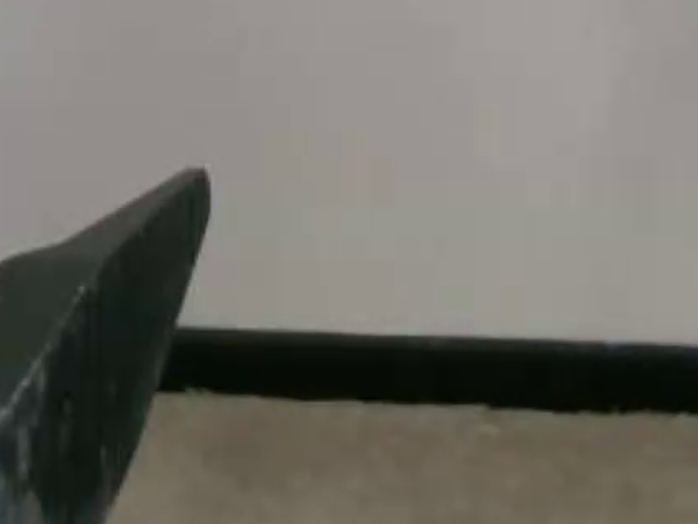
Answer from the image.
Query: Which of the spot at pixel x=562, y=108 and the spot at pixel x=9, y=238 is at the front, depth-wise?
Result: spot at pixel x=562, y=108
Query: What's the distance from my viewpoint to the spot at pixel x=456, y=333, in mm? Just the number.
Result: 689
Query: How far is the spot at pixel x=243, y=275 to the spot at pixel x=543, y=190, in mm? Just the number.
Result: 256
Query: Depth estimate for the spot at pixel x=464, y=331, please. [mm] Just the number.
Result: 686
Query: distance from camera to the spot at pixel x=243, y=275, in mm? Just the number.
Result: 694
